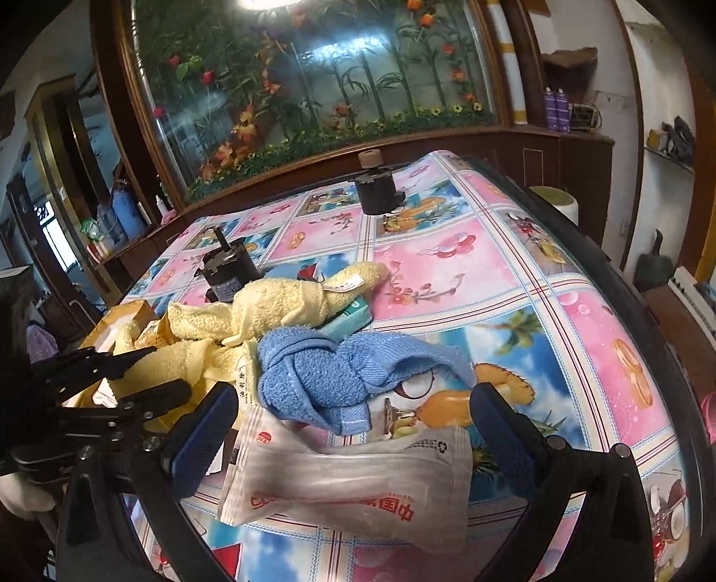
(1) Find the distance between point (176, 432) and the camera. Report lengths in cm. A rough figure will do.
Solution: 6 cm.
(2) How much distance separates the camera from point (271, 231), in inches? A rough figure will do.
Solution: 18 in.
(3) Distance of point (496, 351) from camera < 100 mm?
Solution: No.
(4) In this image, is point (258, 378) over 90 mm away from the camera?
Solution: Yes.
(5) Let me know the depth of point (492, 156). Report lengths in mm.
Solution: 1075 mm.
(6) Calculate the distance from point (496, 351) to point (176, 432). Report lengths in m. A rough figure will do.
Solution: 0.18 m.
